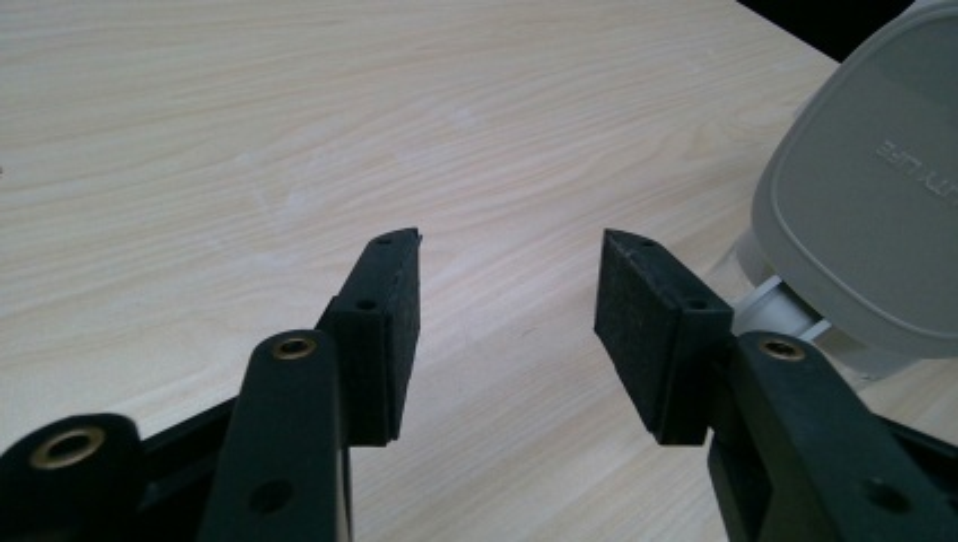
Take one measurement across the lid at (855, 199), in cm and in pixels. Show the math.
Real span ≈ 8.1 cm
Edge pixels: (855, 50), (855, 337)
Span in the image = 337 − 50 = 287 px
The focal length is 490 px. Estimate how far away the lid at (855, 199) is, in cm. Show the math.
Distance from the camera = focal length × real span ÷ span in the image = 490 × 8.1 ÷ 287 = 13.8 cm
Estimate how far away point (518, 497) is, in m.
0.192
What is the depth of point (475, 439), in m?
0.203
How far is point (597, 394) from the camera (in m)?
0.225
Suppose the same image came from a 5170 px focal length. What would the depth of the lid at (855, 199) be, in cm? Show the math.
Distance from the camera = focal length × real span ÷ span in the image = 5170 × 8.1 ÷ 287 = 145.9 cm
